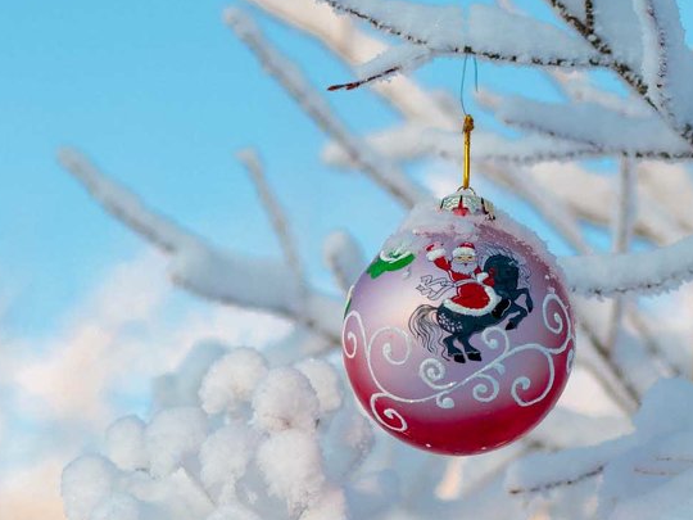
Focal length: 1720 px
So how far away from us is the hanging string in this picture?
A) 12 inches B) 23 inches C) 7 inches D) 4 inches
B
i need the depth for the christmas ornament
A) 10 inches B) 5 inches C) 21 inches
C
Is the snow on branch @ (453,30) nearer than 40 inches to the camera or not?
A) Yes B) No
A
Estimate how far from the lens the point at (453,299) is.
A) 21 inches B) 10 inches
A
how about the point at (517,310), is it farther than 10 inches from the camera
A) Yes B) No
A
